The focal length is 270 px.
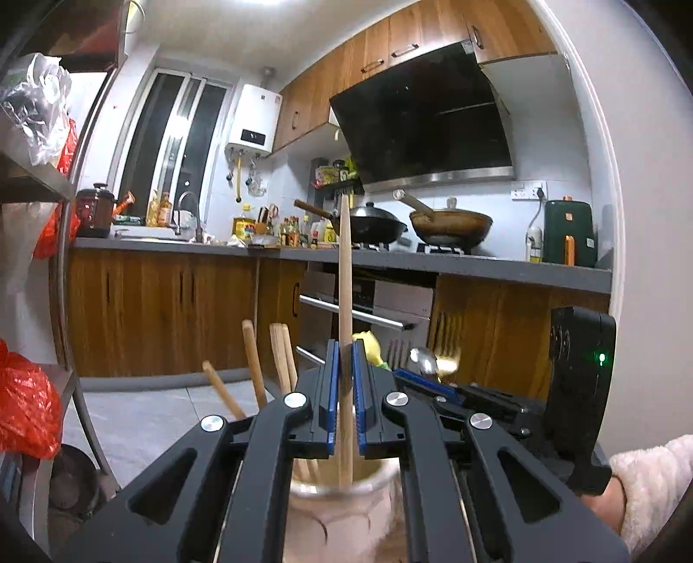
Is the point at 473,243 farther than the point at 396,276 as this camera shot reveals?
Yes

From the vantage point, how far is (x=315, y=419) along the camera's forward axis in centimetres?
7.4

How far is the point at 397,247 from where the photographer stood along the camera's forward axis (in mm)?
1401

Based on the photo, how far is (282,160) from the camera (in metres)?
1.834

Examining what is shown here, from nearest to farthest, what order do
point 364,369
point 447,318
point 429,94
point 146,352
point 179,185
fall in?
point 364,369, point 447,318, point 429,94, point 146,352, point 179,185

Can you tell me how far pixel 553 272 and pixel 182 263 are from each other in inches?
55.79

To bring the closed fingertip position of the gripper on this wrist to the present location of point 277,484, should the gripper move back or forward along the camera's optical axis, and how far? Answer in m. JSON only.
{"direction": "back", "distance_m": 0.082}

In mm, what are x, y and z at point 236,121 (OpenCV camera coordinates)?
(-769, -1164, 1546)

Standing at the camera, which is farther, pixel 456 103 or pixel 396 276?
pixel 456 103

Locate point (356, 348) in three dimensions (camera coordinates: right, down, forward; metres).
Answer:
(0.006, 0.028, 0.115)

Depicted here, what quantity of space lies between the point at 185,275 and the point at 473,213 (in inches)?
50.65

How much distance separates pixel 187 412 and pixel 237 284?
727 millimetres

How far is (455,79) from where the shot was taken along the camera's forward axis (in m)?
0.785

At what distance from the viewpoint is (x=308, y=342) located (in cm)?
105.0

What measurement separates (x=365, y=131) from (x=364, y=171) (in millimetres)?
248

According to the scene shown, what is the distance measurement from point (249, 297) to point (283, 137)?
1.148 meters

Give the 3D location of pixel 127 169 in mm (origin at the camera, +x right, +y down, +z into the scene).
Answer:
(-1555, -827, 1316)

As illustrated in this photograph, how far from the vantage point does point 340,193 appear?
1705mm

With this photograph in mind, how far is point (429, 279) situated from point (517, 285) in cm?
24.0

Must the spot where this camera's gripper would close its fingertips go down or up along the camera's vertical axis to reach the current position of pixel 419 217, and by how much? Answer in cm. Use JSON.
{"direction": "up", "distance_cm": 26.7}

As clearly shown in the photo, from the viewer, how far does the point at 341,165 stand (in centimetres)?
161.7

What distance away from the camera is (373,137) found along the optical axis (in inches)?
49.10

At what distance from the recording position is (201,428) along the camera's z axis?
2.47 inches

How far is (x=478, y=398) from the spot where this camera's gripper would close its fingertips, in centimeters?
12.1

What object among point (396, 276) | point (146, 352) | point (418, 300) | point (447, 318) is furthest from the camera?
point (146, 352)

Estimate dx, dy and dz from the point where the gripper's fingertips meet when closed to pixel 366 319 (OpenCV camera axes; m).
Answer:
(0.066, 0.066, 0.624)

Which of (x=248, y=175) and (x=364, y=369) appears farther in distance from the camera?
(x=248, y=175)
